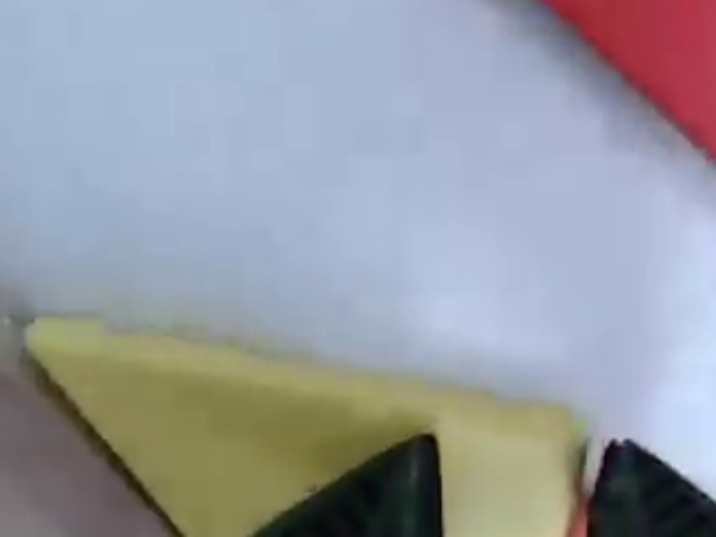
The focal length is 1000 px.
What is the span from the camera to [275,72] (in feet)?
0.351

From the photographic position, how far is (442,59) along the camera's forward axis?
0.104m

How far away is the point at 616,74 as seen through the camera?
0.338 feet

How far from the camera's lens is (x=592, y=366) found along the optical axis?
11.3 centimetres

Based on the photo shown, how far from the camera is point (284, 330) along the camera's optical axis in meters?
0.116

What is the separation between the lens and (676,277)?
10.9 cm

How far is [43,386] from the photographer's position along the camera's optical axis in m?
0.123

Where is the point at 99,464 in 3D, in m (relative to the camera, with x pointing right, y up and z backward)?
(-0.031, -0.024, -0.124)

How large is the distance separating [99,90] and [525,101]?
4.4 cm

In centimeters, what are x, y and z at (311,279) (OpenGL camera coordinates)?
(-0.5, -0.1, -11.4)

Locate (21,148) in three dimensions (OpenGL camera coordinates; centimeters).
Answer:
(-3.5, 1.2, -11.3)

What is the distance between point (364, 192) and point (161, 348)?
3.0cm

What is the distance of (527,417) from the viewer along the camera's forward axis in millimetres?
115

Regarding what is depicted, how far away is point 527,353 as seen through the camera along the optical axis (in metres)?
0.114

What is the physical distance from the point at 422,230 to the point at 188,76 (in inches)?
1.13

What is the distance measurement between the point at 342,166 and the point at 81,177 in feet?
0.091
